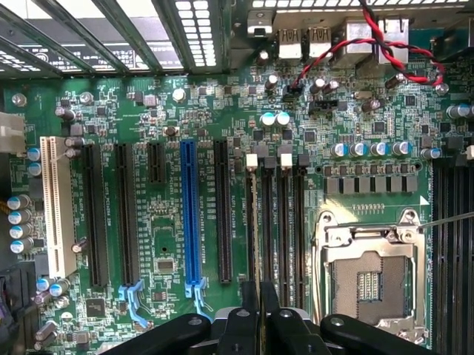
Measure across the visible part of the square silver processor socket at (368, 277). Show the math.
True span ≈ 7.6 cm
Edges: (314, 278), (425, 276)
Span in pixels = sqrt((425 - 314)^2 + (278 - 276)^2) = 111 px
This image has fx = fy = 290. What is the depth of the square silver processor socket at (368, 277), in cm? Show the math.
Depth = focal length * true span / span in pixels = 290 * 7.6 / 111 = 19.9 cm
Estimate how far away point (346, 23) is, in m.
0.158
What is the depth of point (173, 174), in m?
0.189
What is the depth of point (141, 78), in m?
0.184
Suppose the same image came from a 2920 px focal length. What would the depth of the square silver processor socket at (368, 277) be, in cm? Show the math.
Depth = focal length * true span / span in pixels = 2920 * 7.6 / 111 = 199.9 cm
